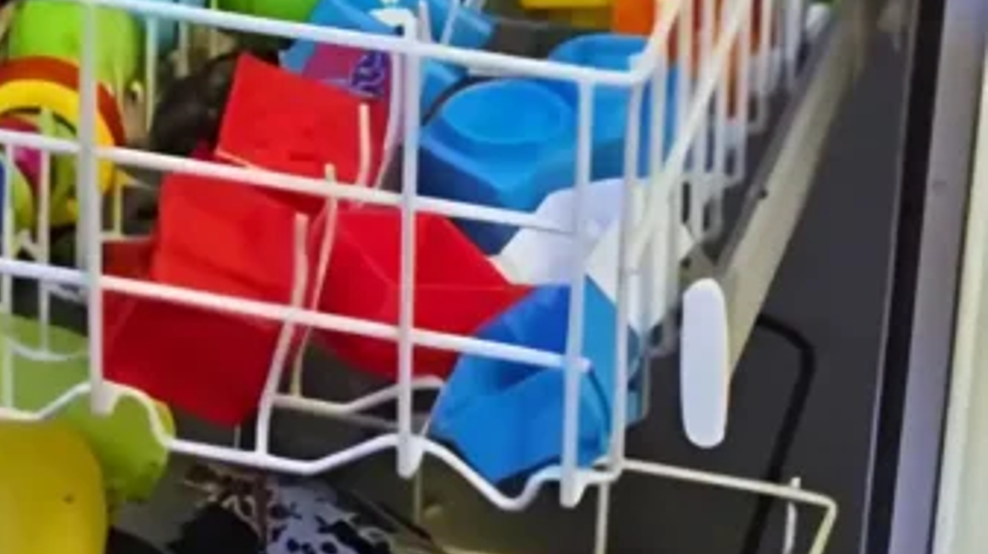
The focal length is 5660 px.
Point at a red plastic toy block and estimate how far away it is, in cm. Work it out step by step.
Location: (203, 335)
Endpoints: (174, 408), (236, 194)
Size in the image = √((236 − 174)² + (408 − 194)²) = 223 px
Real size ≈ 6.5 cm
Depth = focal length × real size / size in the image = 5660 × 6.5 / 223 = 165.0 cm
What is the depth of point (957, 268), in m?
1.727
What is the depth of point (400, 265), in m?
1.574
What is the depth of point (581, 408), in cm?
155.9
